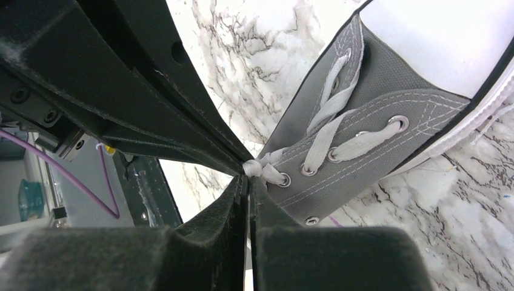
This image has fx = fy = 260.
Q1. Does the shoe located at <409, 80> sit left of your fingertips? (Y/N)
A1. N

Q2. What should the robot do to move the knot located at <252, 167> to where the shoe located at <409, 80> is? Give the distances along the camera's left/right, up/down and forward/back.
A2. Right 0.072 m / up 0.041 m / back 0.030 m

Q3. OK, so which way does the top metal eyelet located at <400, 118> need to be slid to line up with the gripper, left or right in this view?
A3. Left

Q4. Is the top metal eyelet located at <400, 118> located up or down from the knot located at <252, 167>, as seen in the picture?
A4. Up

